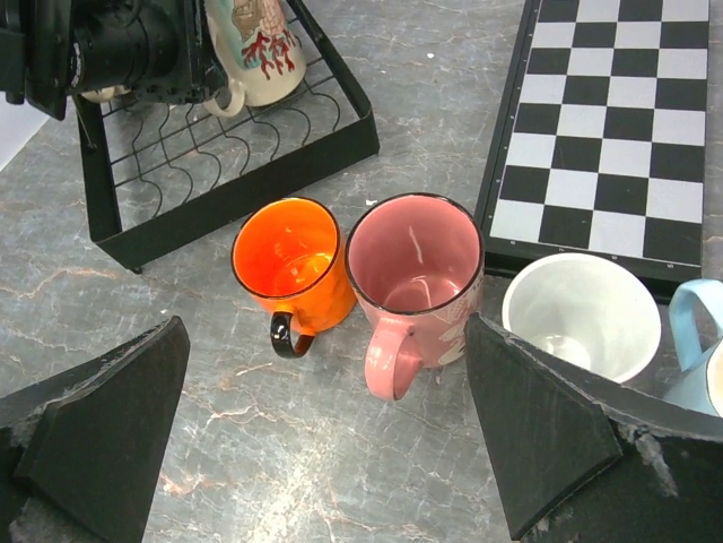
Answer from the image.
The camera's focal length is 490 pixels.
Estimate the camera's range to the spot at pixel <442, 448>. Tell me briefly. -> About 361 millimetres from the camera.
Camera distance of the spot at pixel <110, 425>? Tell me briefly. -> Roughly 94 millimetres from the viewpoint.
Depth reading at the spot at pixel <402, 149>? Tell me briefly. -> Maybe 498 millimetres.
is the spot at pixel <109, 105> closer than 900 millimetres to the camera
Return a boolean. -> true
